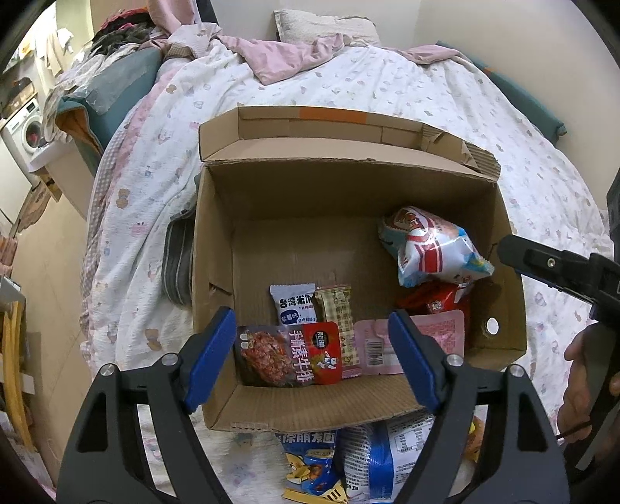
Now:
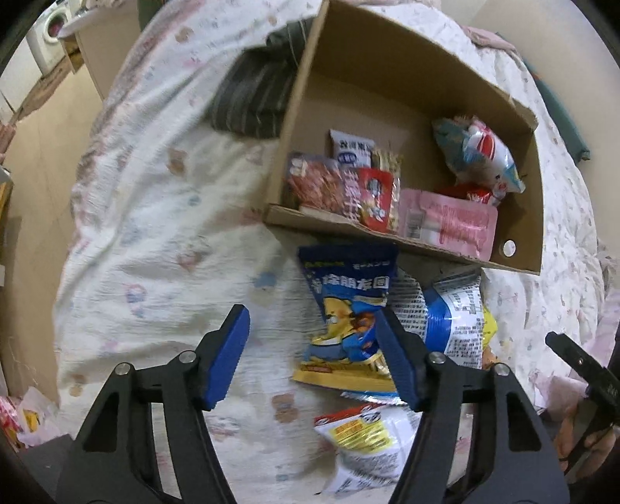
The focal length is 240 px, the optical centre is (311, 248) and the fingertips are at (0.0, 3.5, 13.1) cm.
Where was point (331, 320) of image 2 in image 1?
[292, 468]
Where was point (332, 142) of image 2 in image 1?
[273, 301]
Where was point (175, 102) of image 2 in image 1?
[136, 276]
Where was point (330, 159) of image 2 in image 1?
[272, 326]
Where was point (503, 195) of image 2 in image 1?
[471, 284]
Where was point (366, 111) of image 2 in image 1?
[302, 248]
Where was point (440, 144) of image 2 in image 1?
[389, 251]
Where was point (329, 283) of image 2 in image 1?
[287, 442]
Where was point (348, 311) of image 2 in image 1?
[302, 463]
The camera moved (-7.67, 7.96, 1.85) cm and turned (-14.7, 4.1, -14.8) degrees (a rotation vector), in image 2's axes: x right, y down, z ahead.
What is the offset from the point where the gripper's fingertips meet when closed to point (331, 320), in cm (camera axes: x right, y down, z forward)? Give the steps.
Match in image 1: (292, 468)
Lens distortion: too large to triangulate
Depth by eye ≈ 14.6 cm
Right of the camera = (x - centre x) · depth / focal length = (331 - 311) · 14.6 / 240 = 1.2 cm
Down from the camera = (y - centre y) · depth / focal length = (320 - 248) · 14.6 / 240 = 4.4 cm
Offset = (right, down, depth) - fingertips = (1.2, 4.4, 14.6) - (0.0, 3.5, 13.1) = (1.2, 0.9, 1.5) cm
Is that point where the fingertips would close? maybe
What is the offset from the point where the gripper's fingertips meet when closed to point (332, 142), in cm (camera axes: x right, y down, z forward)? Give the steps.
Match in image 1: (273, 301)
Lens distortion: too large to triangulate
Depth by eye ≈ 21.3 cm
Right of the camera ≈ 2.0 cm
Down from the camera ≈ -10.2 cm
Offset = (right, down, depth) - fingertips = (2.0, -10.2, 21.3) - (0.0, 3.5, 13.1) = (2.0, -13.7, 8.2) cm
Is that point where the fingertips would close? no
